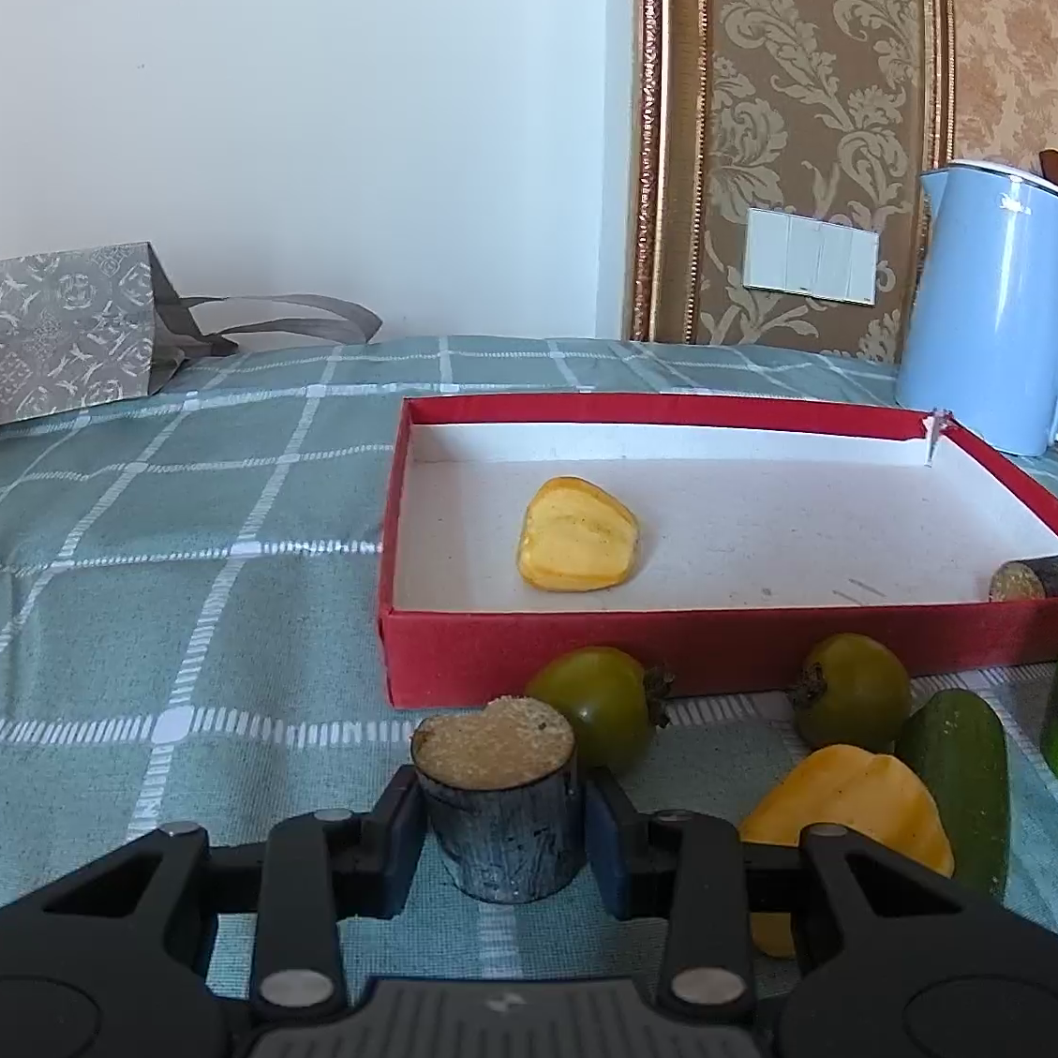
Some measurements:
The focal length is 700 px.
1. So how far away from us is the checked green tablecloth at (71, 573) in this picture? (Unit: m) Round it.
Depth: 0.26 meters.
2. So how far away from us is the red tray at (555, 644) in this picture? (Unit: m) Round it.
Depth: 0.19 meters.
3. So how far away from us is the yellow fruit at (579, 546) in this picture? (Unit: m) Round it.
Depth: 0.24 meters.
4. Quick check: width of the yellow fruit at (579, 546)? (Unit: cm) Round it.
My estimate is 4 centimeters.
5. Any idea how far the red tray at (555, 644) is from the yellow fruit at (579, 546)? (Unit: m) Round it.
Estimated: 0.06 meters.
